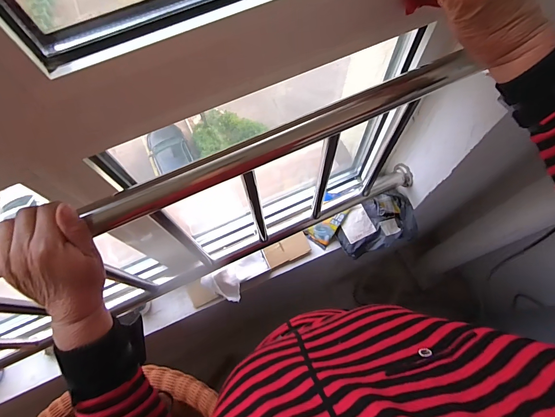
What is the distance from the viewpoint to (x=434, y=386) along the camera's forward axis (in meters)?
0.27

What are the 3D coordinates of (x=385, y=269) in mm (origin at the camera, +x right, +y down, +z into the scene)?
(498, 280, 1460)

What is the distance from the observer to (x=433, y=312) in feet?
5.26

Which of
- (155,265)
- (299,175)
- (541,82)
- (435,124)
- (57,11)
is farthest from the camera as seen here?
(299,175)

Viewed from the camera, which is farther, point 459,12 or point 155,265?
point 155,265

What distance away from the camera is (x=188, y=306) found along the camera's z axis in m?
0.84

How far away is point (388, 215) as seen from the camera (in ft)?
2.75

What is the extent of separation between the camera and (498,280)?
4.342ft

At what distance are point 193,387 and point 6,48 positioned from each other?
747 mm

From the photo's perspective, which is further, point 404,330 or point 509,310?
point 509,310

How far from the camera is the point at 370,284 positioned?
1431 mm

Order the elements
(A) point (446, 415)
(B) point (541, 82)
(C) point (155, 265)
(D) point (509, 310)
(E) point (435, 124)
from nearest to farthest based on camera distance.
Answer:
(A) point (446, 415) → (B) point (541, 82) → (E) point (435, 124) → (C) point (155, 265) → (D) point (509, 310)

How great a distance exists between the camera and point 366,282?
1.45 metres

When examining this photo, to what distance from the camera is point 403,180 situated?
0.78 metres

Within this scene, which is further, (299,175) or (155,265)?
(299,175)

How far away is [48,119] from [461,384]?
1.452ft

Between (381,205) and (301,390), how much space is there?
618mm

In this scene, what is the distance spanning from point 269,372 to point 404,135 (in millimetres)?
594

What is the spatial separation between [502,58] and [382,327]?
29.4cm

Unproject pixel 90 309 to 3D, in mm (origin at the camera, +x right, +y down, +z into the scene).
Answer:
(-206, 111, 349)

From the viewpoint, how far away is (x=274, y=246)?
2.824ft

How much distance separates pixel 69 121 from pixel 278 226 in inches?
18.40

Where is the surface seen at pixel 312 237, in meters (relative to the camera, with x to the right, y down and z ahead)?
(0.097, 0.081, 0.876)
